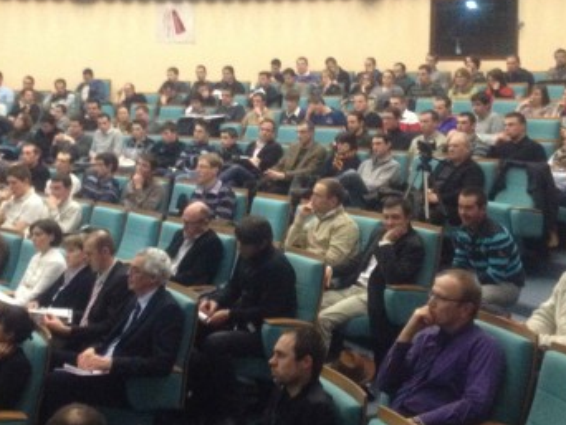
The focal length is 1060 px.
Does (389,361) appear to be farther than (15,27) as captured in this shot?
No

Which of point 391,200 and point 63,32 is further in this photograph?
point 63,32

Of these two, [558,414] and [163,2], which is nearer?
[558,414]

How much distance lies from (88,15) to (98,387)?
10.6 m

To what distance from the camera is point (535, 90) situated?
8386 millimetres

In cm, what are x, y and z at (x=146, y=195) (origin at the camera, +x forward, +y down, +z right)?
(728, -11, -95)

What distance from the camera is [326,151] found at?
24.9 feet

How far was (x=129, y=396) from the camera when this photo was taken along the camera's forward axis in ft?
14.3

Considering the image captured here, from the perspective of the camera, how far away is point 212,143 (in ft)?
29.7

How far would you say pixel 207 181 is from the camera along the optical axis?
22.0 feet

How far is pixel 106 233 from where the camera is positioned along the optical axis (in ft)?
15.8

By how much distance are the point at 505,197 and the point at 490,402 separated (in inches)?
126

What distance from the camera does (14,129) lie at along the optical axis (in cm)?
1071

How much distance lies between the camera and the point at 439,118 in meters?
7.75

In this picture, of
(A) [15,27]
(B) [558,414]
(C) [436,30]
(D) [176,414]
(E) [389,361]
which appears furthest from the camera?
(A) [15,27]

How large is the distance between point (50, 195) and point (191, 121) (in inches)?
140

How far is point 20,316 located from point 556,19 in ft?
27.2

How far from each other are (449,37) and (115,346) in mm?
8113

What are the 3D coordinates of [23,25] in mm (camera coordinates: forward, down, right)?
(14043, -2533, -3514)

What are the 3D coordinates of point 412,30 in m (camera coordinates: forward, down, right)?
(12.19, -2.10, 1.50)

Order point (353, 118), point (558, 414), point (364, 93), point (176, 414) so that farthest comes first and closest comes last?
point (364, 93) → point (353, 118) → point (176, 414) → point (558, 414)

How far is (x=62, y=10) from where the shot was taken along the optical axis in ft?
46.2

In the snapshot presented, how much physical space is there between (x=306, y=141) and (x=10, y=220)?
85.3 inches
